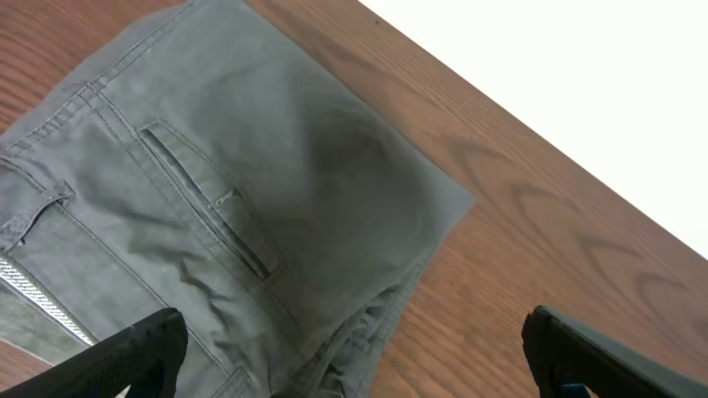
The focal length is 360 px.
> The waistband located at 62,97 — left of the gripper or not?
Yes.
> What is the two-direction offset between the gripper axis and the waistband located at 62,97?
The gripper should go 0.186 metres left and 0.031 metres up.
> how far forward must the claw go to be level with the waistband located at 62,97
0.158 metres more.
